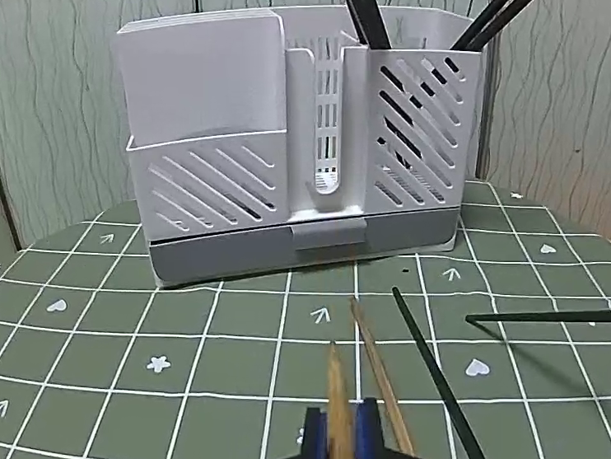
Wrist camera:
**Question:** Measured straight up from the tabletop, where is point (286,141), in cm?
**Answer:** 10.1

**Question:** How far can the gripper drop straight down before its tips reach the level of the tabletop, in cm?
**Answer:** 10.6

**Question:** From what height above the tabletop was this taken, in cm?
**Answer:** 21.3

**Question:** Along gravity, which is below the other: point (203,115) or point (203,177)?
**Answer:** point (203,177)

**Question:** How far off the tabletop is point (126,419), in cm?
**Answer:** 0.0

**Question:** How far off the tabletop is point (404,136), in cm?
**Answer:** 9.9

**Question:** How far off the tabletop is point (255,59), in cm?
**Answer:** 15.4

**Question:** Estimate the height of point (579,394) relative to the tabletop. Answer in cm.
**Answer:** 0.0

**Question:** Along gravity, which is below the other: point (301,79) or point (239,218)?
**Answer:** point (239,218)

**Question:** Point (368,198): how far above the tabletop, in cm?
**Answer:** 5.2

